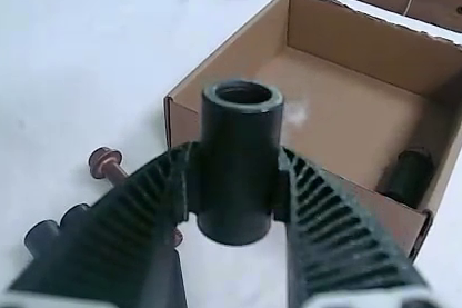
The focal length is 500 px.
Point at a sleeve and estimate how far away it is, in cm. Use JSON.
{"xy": [239, 156], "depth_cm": 11.9}
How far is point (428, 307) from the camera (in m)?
0.075
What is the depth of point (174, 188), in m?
0.114
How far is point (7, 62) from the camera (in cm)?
37.8
